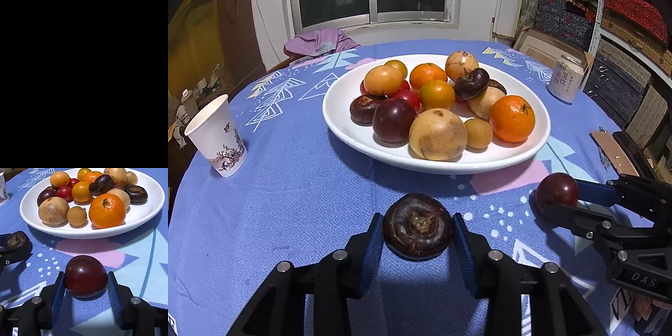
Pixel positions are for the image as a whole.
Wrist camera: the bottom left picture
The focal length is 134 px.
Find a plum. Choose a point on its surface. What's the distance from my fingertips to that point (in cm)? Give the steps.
Where the fingertips would meet: pixel (88, 278), depth ≈ 12.9 cm
Plum: pixel (86, 280), depth ≈ 10.9 cm
Ahead = object depth - fingertip depth = 10.9 - 12.9 = -2.0 cm
Right of the fingertips ≈ -0.2 cm
Down from the fingertips ≈ -0.4 cm
Straight-line distance = sqrt(ahead^2 + right^2 + down^2) = sqrt((-2.0)^2 + (-0.2)^2 + (-0.4)^2) = 2.0 cm
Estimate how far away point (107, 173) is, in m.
0.208
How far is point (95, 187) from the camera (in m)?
0.186
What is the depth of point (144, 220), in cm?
14.0
